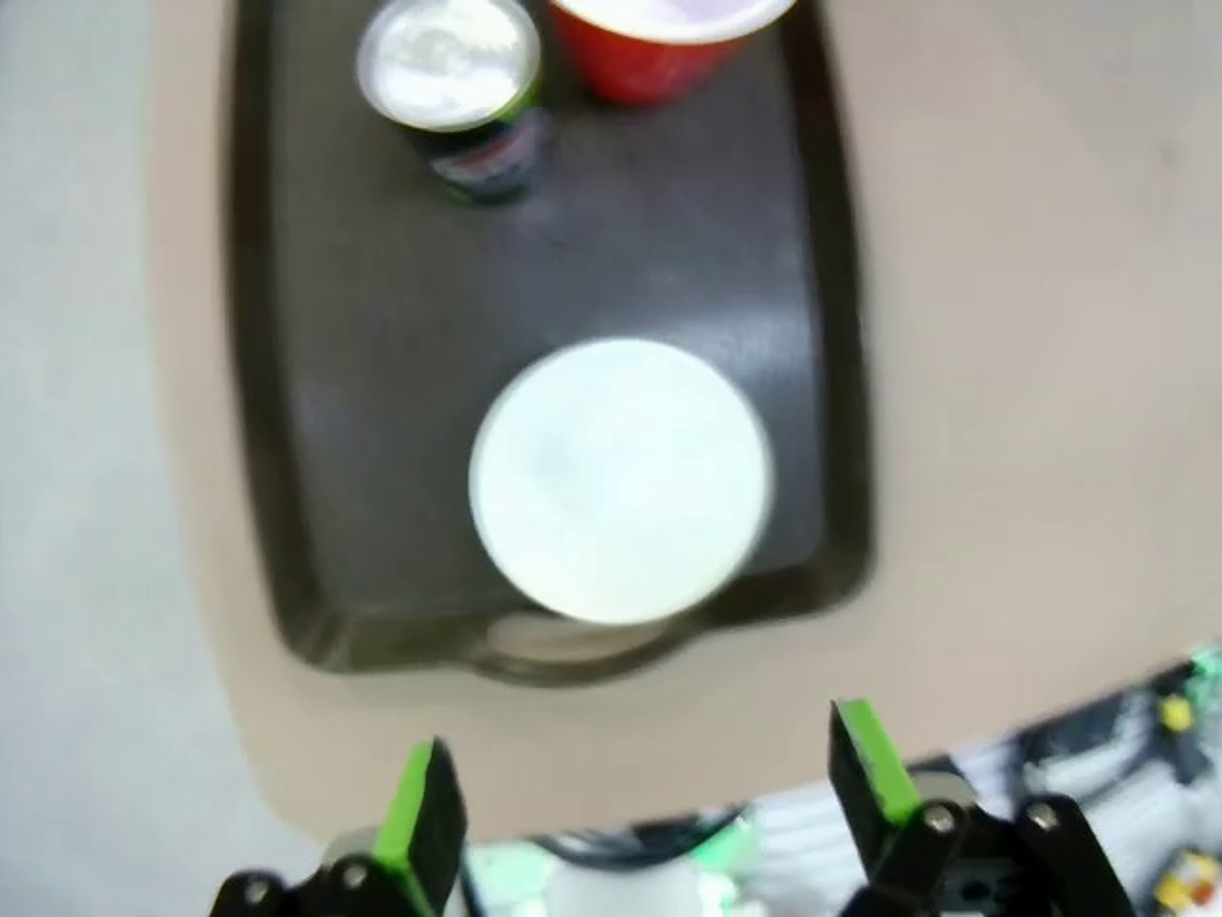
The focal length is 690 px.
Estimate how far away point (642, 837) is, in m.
0.492
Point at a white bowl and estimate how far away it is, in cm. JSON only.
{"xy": [621, 480], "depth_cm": 25.9}
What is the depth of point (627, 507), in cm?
26.0
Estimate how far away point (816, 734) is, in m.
0.377
